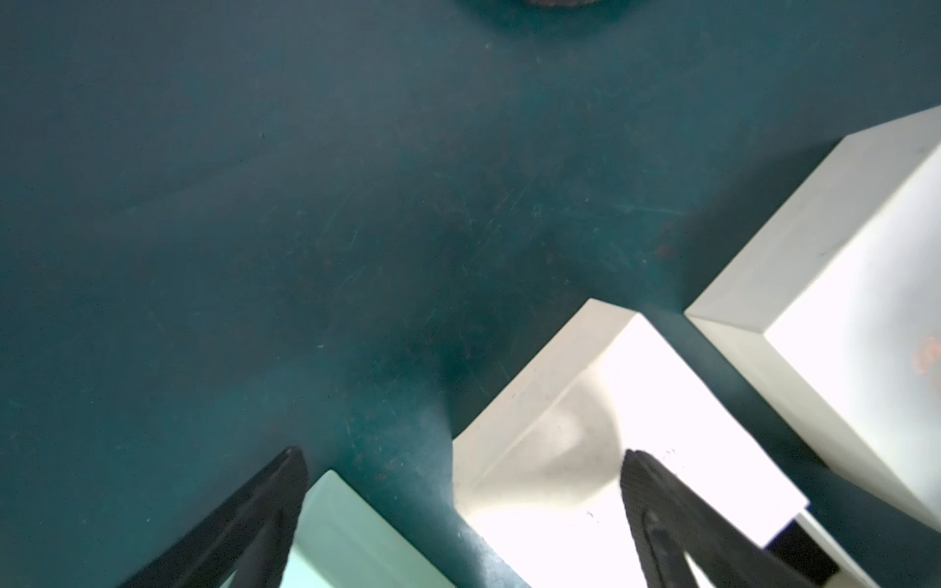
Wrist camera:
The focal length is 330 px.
Along the gripper's pointing direction, the plain white box @ (818, 311) lies ahead of the fingertips by 2.0 centimetres.
Seen from the wrist camera, the plain white box @ (818, 311) is offset from the fingertips by 10.3 centimetres right.
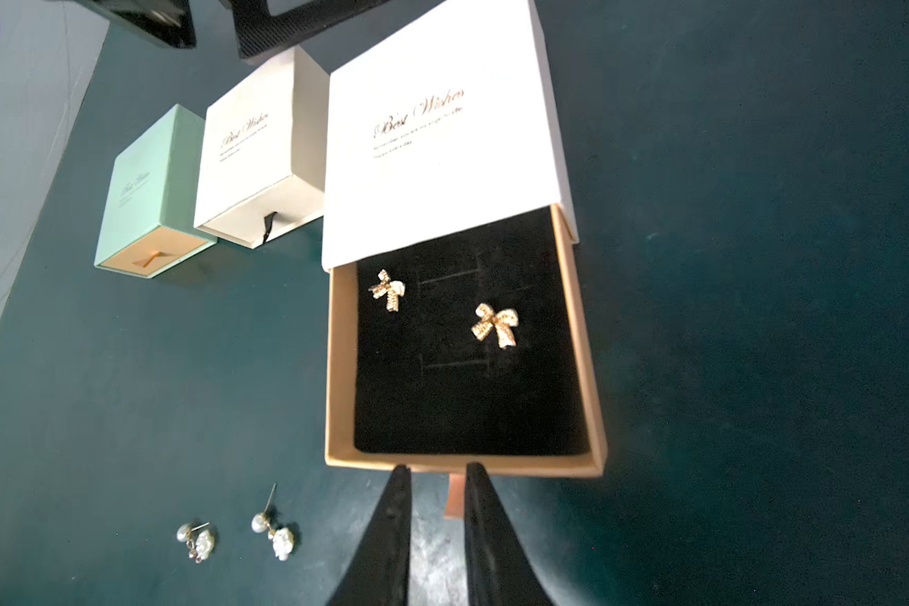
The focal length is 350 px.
Along the gripper's pointing direction, the small glinting earring @ (390, 289) lies ahead of the fingertips by 6.6 centimetres.
Seen from the wrist camera, the small glinting earring @ (390, 289) is offset from the fingertips by 1.8 centimetres left.
